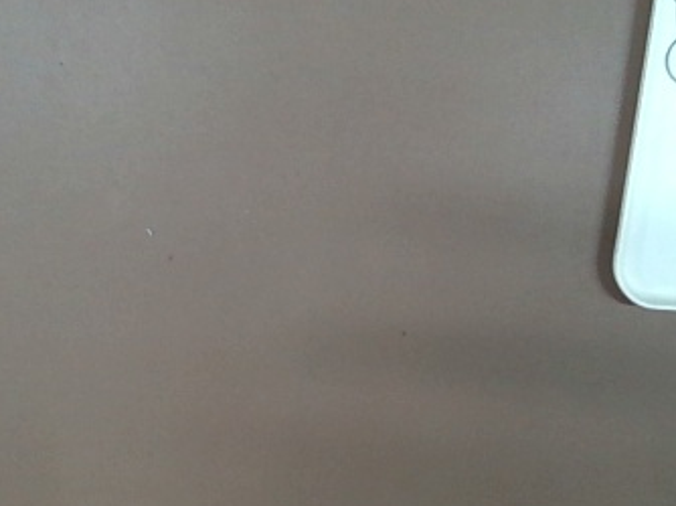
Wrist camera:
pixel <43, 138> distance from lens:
52.1 cm
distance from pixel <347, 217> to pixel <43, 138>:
21.3 cm
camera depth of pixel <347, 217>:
54.8 cm
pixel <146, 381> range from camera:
55.6 cm
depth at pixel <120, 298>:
54.4 cm
